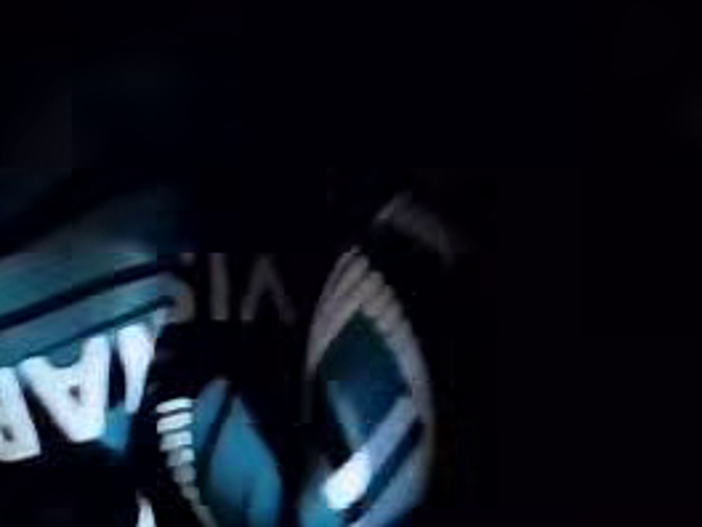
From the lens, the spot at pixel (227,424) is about 78mm away.
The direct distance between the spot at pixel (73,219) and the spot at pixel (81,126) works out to 10mm.
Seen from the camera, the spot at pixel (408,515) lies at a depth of 75mm.
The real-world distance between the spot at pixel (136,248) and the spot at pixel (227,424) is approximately 20mm.
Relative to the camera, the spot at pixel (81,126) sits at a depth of 82mm.
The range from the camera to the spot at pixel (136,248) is 81mm.
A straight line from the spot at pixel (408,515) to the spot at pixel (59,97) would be 54mm long.
